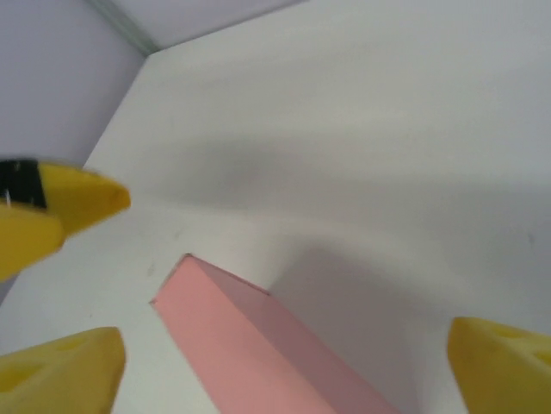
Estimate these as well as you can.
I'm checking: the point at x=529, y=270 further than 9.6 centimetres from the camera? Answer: Yes
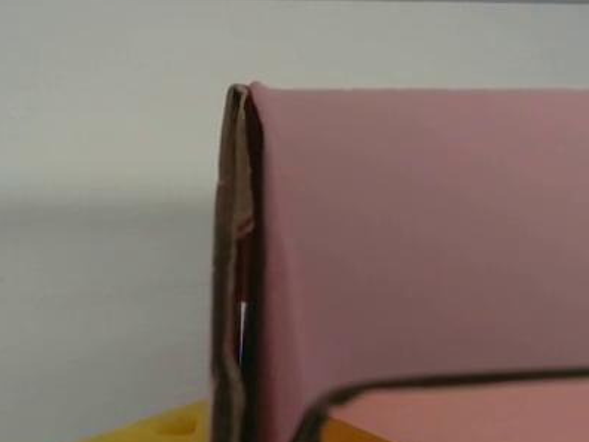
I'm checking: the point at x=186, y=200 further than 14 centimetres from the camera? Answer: Yes
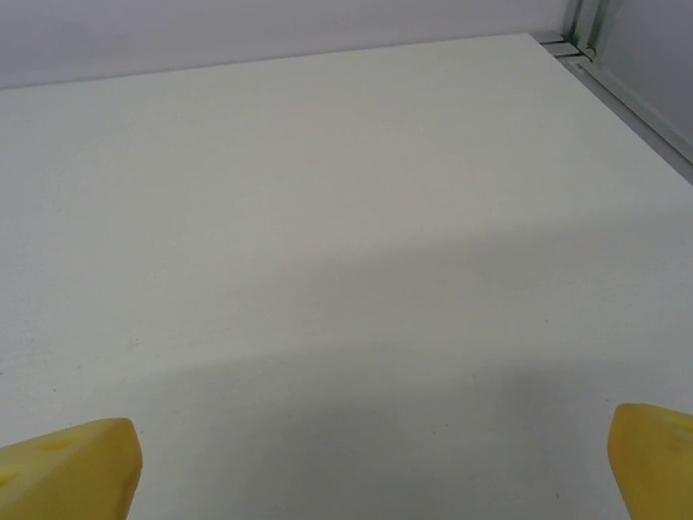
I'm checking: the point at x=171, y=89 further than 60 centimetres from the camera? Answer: No
